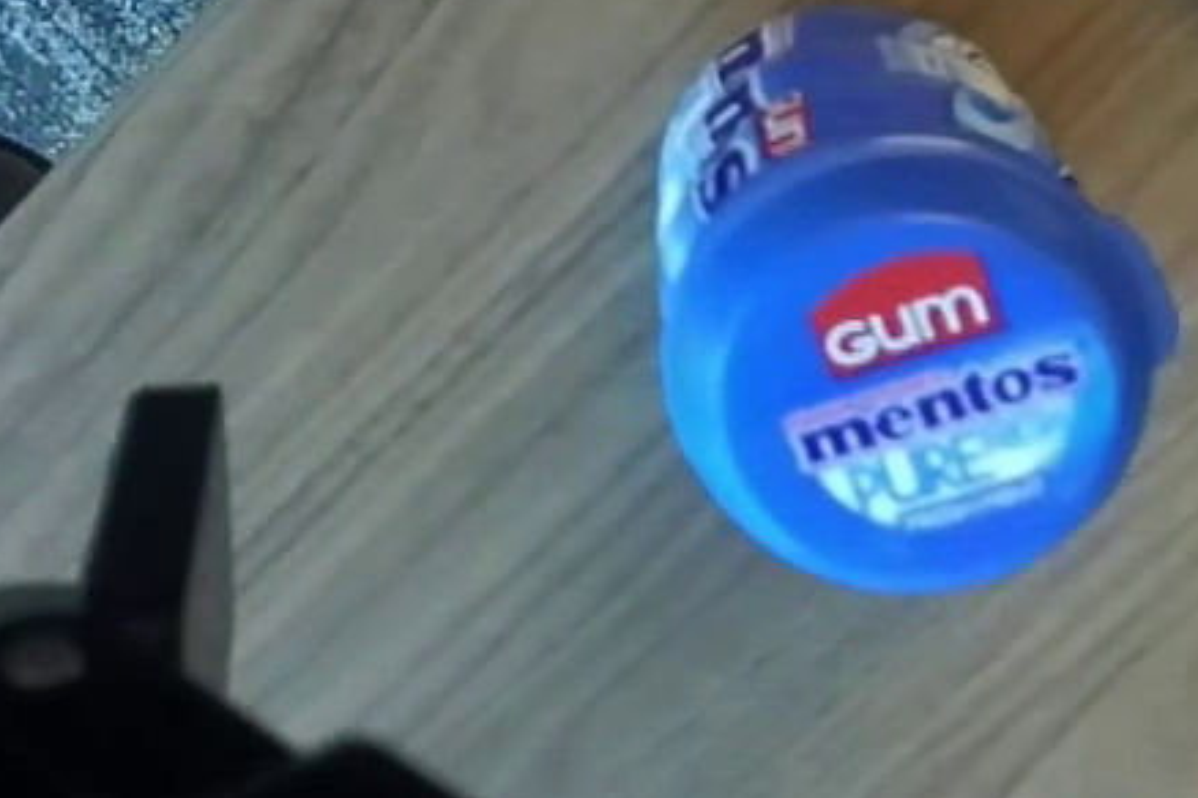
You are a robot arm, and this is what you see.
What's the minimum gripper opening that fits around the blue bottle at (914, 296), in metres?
0.055 m
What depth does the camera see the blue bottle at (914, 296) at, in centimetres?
22.2 cm
